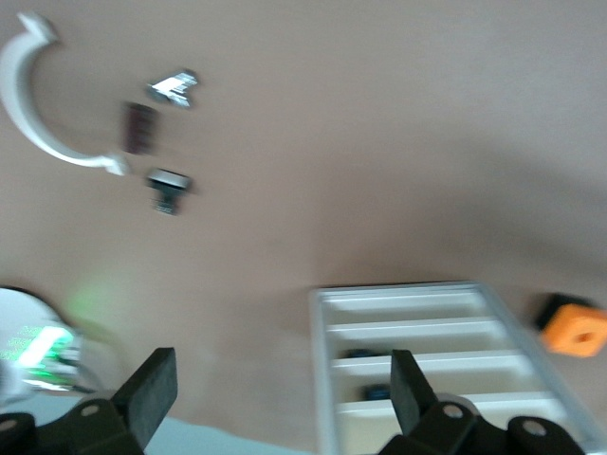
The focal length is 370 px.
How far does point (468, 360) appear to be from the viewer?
0.483 m

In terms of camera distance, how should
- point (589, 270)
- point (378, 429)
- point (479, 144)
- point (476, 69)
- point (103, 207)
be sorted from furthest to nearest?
point (589, 270) > point (103, 207) > point (479, 144) > point (476, 69) > point (378, 429)

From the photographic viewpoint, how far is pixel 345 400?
506 mm

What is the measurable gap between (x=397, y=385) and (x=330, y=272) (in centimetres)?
46.8

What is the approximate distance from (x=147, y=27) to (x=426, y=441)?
50.9 cm

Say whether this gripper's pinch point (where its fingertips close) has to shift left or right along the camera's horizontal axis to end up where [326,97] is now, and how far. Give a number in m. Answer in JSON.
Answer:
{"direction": "right", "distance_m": 0.037}

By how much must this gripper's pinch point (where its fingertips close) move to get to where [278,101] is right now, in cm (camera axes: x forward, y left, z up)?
(31.6, 2.6, 23.2)

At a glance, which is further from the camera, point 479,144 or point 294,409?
point 294,409

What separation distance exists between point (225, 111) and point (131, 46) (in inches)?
5.23

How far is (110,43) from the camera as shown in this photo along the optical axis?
44.6cm

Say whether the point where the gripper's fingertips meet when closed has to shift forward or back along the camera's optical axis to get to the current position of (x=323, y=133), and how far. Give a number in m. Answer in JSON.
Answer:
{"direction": "forward", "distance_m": 0.335}

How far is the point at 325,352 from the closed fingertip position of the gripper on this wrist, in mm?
346

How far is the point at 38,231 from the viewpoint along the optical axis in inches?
22.56

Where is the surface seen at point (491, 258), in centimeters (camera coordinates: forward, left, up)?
(59.6, -30.2, -4.4)

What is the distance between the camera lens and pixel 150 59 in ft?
1.493

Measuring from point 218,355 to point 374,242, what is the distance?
372mm

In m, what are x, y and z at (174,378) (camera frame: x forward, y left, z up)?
(0.150, 0.054, -0.060)

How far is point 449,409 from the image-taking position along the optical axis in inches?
4.17

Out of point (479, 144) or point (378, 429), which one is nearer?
point (378, 429)

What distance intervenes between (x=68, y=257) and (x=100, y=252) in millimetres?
55

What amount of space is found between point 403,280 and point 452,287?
0.265ft

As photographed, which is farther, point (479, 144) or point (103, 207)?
point (103, 207)

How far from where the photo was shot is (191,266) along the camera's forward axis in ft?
1.979

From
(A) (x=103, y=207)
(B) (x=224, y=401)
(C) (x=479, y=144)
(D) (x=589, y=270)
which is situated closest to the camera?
(C) (x=479, y=144)

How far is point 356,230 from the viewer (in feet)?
1.874

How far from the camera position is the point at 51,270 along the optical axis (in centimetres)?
60.8

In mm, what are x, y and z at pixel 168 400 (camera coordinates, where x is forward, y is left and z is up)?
(141, 54, -66)
